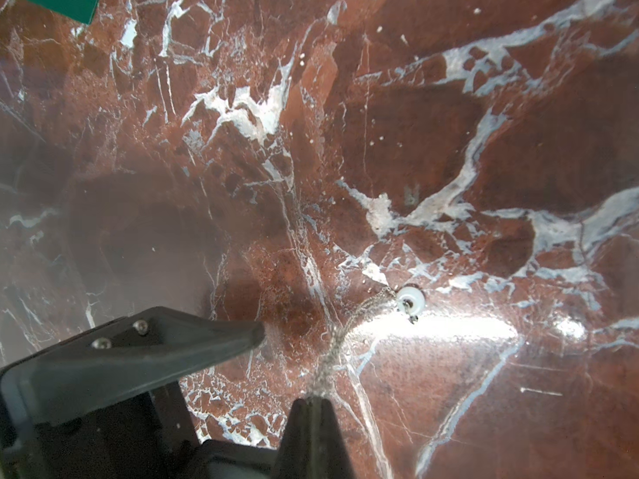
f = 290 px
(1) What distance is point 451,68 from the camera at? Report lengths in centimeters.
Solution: 14.8 centimeters
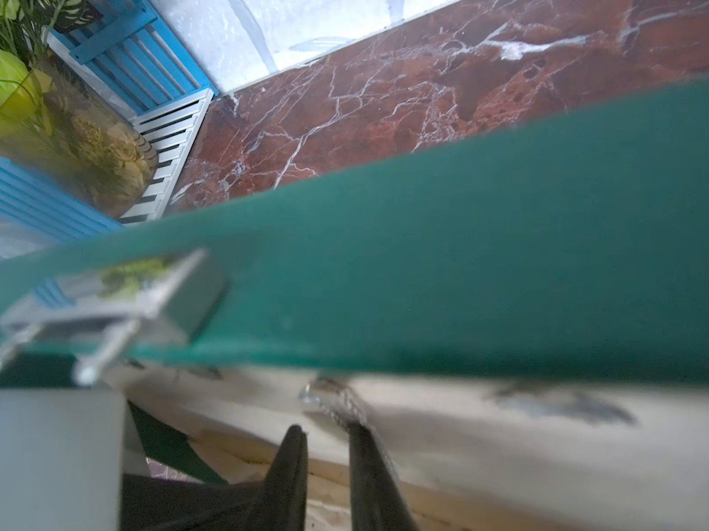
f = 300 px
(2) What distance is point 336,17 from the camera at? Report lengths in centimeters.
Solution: 41.4 centimeters
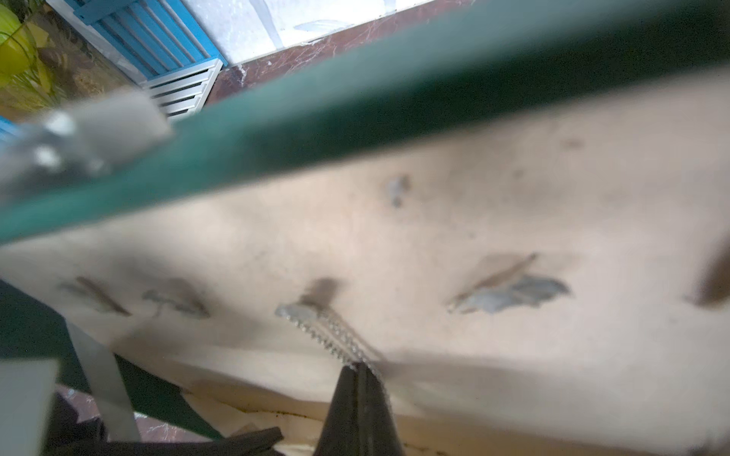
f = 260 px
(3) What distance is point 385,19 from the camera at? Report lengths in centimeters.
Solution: 36.3 centimeters
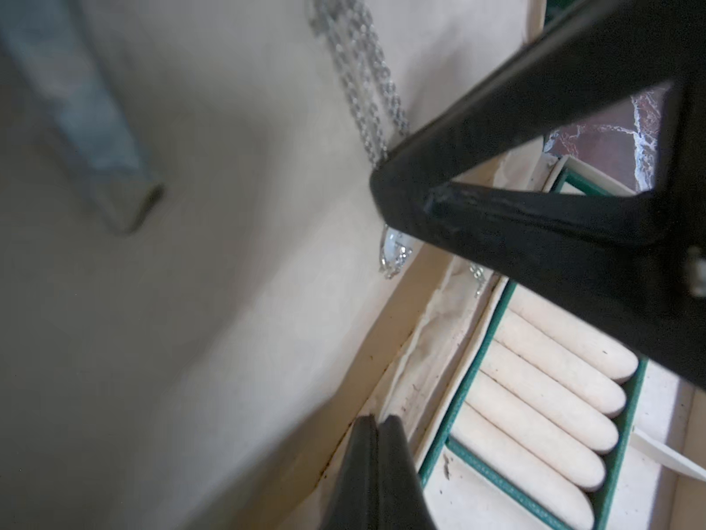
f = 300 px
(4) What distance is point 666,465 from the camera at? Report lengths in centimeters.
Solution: 14.8 centimeters
